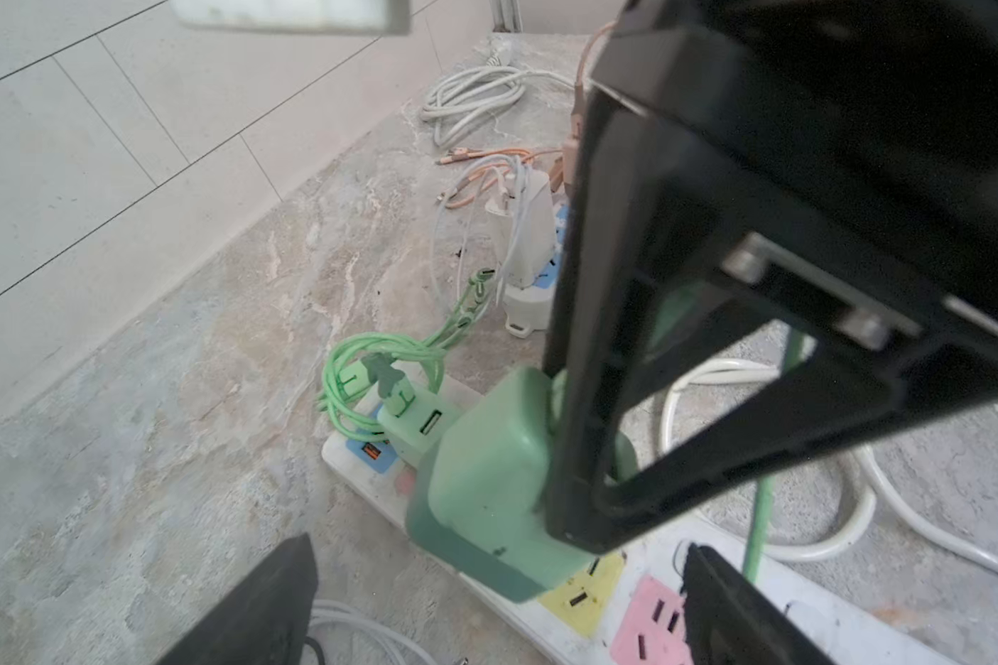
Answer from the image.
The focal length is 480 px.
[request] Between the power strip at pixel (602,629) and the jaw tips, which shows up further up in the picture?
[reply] The jaw tips.
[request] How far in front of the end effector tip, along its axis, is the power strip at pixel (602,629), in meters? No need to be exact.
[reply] 0.06
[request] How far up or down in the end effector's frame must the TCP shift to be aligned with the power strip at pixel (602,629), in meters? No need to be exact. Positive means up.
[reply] -0.12
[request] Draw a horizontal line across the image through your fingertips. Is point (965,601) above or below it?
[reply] Below.
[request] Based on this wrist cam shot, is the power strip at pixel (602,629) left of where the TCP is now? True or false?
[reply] False.
